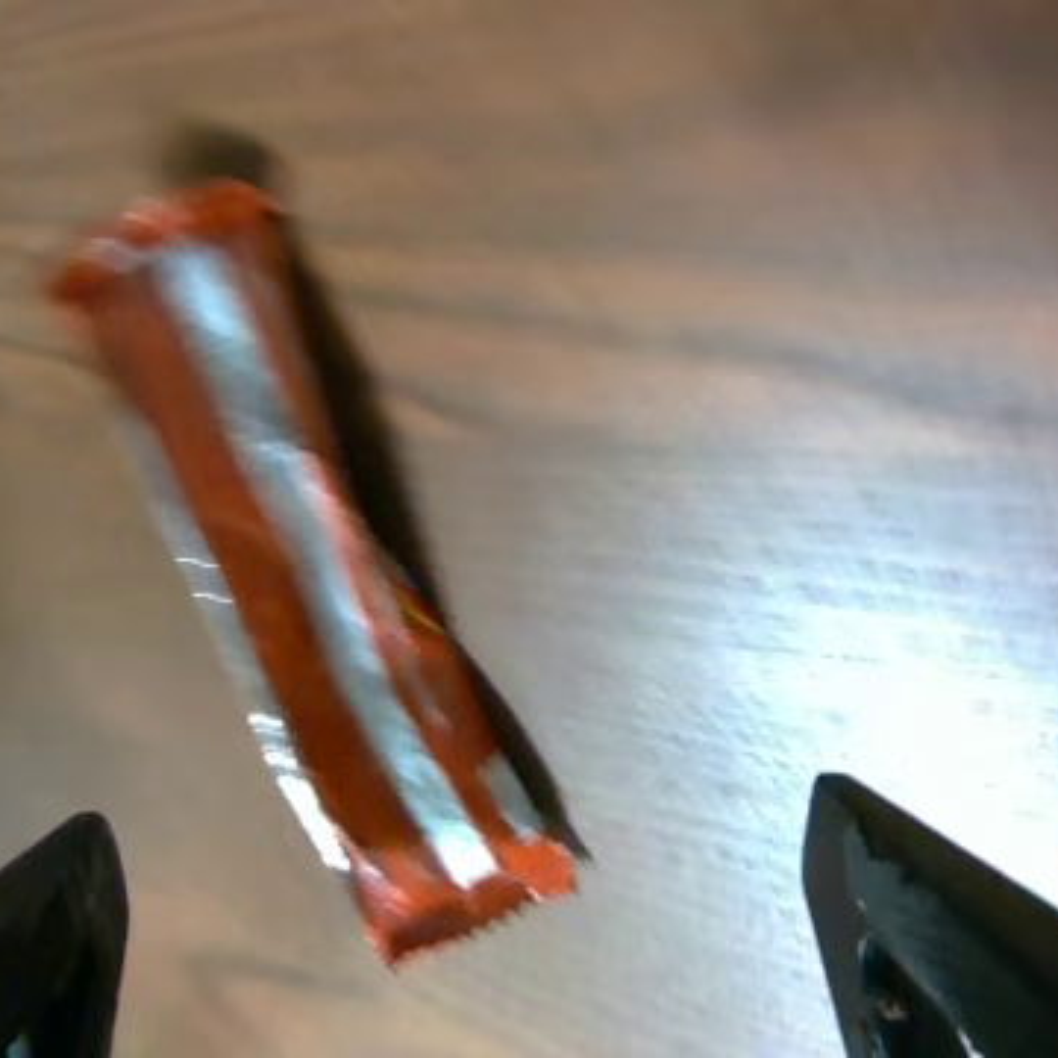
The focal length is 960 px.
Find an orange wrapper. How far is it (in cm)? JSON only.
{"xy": [415, 803], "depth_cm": 20.5}
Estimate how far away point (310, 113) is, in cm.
18.3
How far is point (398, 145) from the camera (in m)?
0.17
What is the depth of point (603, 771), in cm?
20.4
